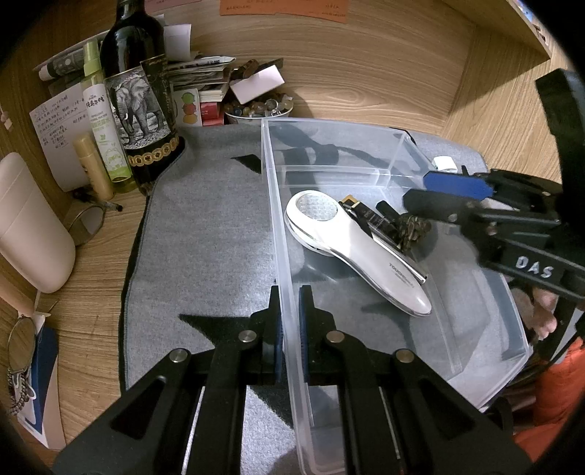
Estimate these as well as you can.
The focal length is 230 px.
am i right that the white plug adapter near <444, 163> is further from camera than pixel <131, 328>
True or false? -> True.
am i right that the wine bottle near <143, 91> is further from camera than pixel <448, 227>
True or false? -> False.
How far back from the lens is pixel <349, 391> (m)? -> 0.052 meters.
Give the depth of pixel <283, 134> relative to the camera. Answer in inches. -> 8.0 inches.
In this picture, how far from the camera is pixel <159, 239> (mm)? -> 191 millimeters.
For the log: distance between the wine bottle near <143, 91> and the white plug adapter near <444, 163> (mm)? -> 406 millimeters.
